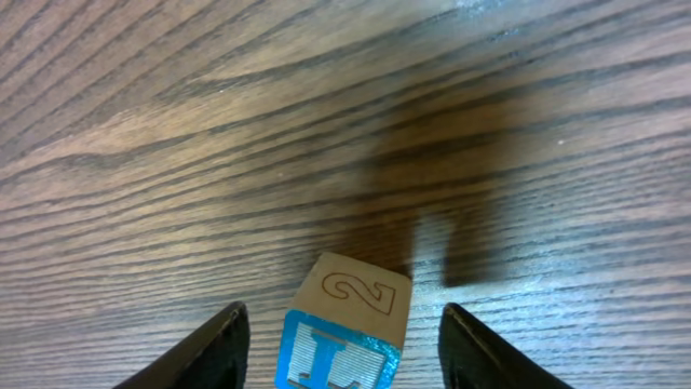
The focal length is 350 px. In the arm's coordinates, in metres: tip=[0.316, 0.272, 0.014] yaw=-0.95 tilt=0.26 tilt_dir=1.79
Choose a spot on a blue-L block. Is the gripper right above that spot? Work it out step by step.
Blue-L block: at (332, 358)
Going straight down, the gripper lands at: (341, 321)
Offset right in the picture: about 0.000 m
Offset up in the picture: about -0.004 m
Picture right, in the arm's axes = (cos(yaw), sin(yaw)) = (cos(-0.95), sin(-0.95)) = (0.582, -0.813)
Picture up, in the arm's axes = (-sin(yaw), cos(yaw)) = (0.813, 0.582)
Move = offset right * picture right + offset up * picture up = 0.000 * (0.582, -0.813) + (-0.004) * (0.813, 0.582) = (-0.003, -0.002) m
Goal = tip + move = (0.316, 0.272) + (-0.003, -0.002) = (0.313, 0.270) m
Length of the move = sqrt((-0.003)^2 + (-0.002)^2) = 0.004 m
Lined up (within 0.02 m)? 0.004 < 0.02, so yes
